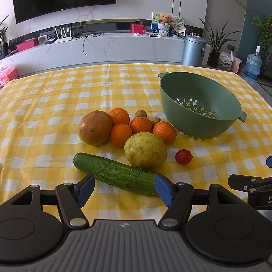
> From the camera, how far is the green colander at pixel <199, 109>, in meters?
The camera is 0.402 m from the green colander at pixel <199, 109>.
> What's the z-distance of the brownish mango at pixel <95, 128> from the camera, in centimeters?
Depth: 25.6 cm.
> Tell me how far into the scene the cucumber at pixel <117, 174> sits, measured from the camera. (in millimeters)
I'd estimate 219 mm.
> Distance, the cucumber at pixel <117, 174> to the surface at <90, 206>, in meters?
It's about 0.066 m.
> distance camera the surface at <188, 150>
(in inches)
About 10.8 in from the camera.
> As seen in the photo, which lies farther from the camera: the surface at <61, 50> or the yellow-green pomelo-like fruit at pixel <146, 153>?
the surface at <61, 50>
